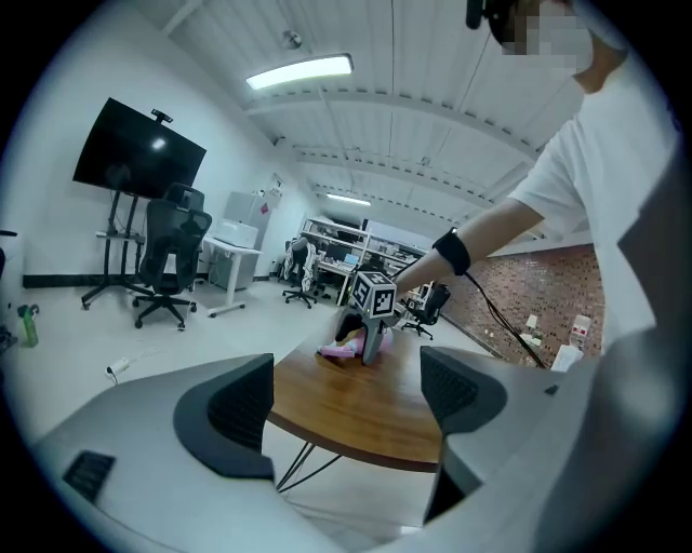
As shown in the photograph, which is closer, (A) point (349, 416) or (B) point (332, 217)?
(A) point (349, 416)

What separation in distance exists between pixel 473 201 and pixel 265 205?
145.77 inches

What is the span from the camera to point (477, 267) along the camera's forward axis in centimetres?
456.8

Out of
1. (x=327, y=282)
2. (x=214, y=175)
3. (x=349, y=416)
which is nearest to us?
(x=349, y=416)

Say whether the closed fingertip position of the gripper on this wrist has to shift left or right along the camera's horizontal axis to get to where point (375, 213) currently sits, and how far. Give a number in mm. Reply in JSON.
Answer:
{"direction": "right", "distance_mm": 755}

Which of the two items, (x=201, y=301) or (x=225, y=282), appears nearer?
(x=201, y=301)

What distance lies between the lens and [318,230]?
4.834 m

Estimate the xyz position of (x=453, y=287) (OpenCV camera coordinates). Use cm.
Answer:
(398.2, 60.2, 569.1)

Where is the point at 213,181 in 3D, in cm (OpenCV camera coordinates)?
(-195.9, -129.6, 173.7)

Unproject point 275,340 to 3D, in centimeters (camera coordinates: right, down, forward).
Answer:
(-78.1, 71.0, 152.4)

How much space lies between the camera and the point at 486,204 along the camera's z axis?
2481 millimetres

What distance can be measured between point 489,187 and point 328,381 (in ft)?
11.379

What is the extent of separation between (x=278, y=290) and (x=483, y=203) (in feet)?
14.608

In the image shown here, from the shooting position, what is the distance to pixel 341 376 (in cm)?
30.2

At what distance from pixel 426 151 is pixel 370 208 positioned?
2788 millimetres

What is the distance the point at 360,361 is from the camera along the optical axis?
365 mm

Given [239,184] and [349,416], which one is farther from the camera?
[239,184]

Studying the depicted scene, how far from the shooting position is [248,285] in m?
2.557

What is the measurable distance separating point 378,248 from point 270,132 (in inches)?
148.24

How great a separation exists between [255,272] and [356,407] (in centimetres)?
353.8

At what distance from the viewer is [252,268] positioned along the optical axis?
8.319 ft

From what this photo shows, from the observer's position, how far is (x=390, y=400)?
25.9cm

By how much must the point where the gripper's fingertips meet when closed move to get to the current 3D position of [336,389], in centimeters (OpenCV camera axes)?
(-3.4, 16.4, 15.3)

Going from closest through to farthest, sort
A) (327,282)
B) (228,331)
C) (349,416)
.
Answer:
(349,416), (228,331), (327,282)

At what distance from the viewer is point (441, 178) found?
8.203ft

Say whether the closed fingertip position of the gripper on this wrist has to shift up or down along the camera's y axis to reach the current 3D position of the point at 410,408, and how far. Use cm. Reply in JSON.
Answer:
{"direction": "down", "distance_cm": 20.1}

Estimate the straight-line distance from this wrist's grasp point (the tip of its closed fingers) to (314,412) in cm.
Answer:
19.6
